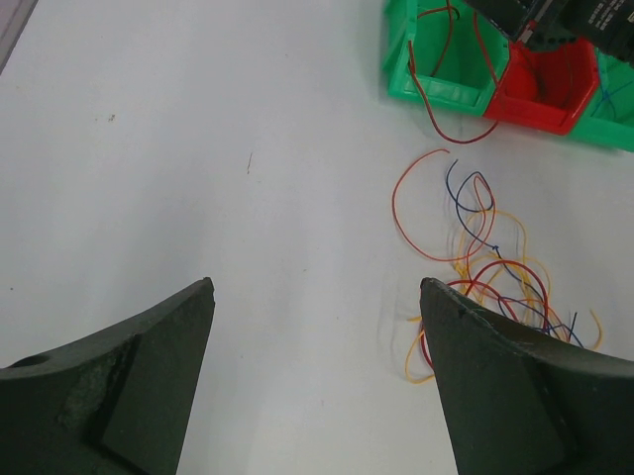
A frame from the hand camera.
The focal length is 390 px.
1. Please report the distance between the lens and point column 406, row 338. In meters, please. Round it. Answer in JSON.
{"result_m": 0.39}
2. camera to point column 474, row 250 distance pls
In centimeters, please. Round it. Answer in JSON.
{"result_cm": 43}
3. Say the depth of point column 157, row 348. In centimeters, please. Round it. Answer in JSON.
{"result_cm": 10}
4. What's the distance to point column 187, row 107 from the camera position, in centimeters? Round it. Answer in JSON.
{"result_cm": 40}
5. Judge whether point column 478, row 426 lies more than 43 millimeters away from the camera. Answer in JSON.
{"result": true}
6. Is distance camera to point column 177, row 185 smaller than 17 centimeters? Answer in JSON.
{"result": false}
